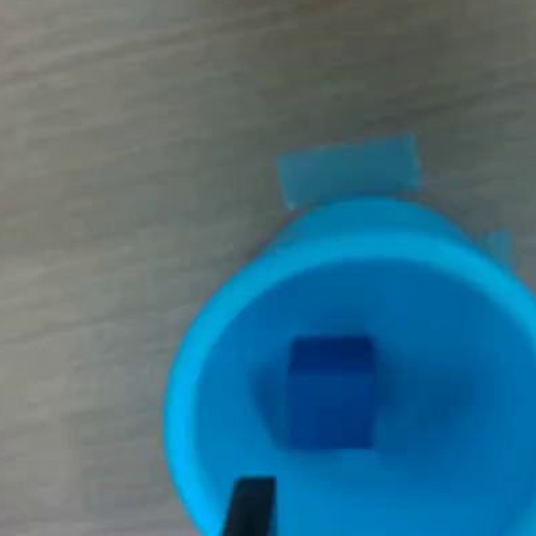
Which side of the blue cube @ x=331, y=369, left or right in the camera view, faces away from the light blue cup? -> Left.
Looking from the camera, where would a wedge on the blue cube @ x=331, y=369 stop it from drifting sideways into the light blue cup, left or right? -> Right.
